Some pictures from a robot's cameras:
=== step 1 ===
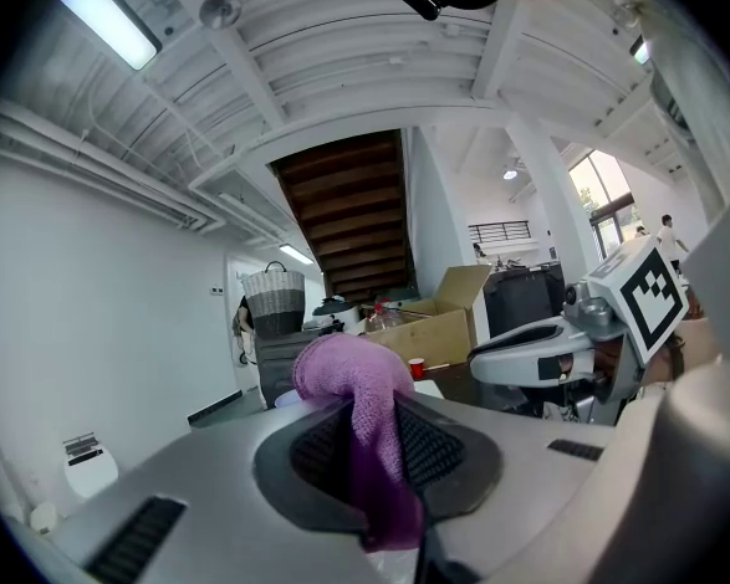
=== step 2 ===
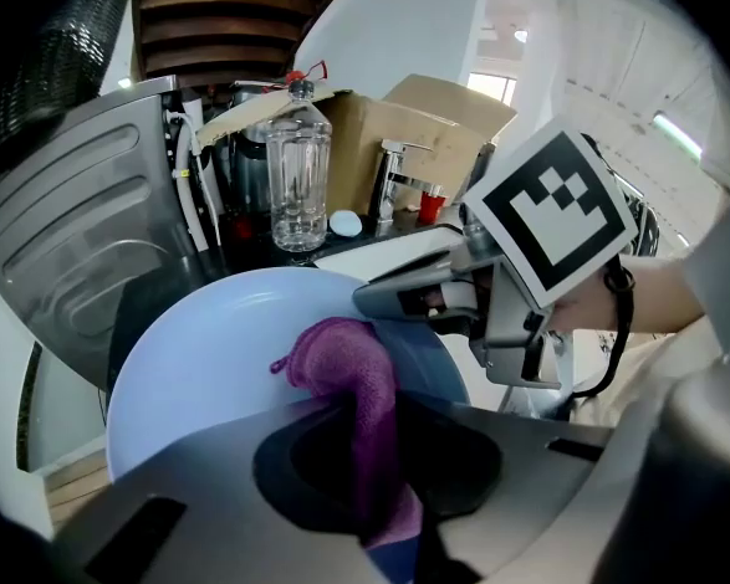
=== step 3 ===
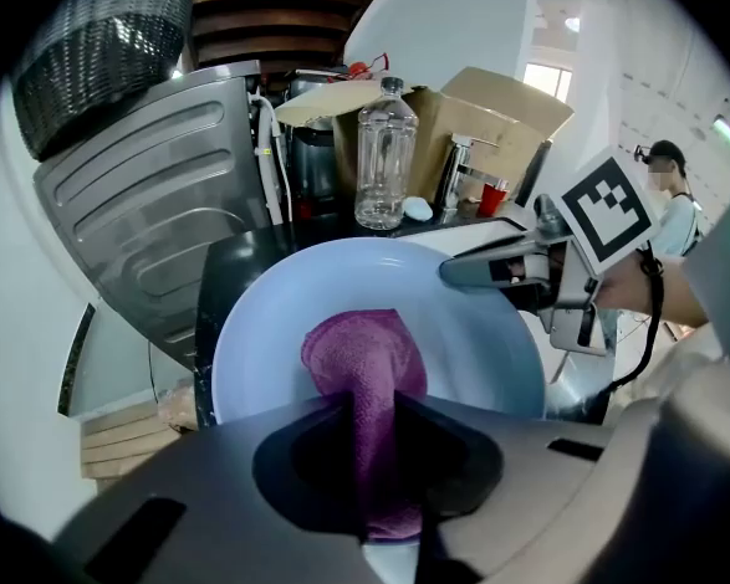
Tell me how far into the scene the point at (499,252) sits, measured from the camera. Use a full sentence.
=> From the viewpoint of this photo, the point at (499,252) is 0.14 metres away.
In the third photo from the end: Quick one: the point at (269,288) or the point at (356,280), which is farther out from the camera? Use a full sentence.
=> Comparing how far the point at (356,280) and the point at (269,288) are from the camera, the farther is the point at (356,280).
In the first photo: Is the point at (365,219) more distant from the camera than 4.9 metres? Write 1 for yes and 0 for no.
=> 0
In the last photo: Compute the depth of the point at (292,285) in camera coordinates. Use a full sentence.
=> The point at (292,285) sits 0.18 metres from the camera.
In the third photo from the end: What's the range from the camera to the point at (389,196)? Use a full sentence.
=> Measured from the camera, the point at (389,196) is 1.97 metres away.
